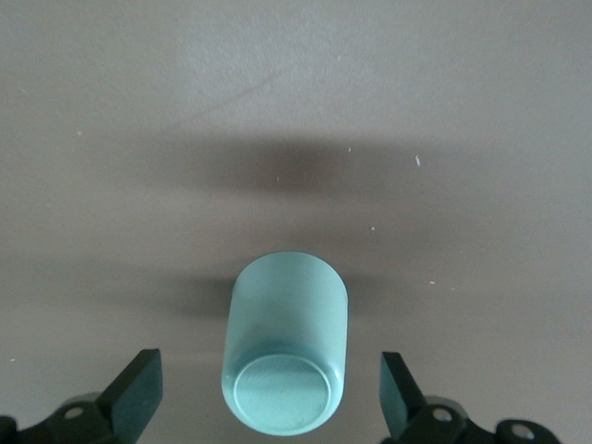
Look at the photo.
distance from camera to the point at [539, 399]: 26 centimeters
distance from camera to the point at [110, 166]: 22 centimeters
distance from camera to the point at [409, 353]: 25 centimeters
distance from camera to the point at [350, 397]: 26 centimeters
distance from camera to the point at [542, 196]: 22 centimeters
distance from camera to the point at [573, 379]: 25 centimeters
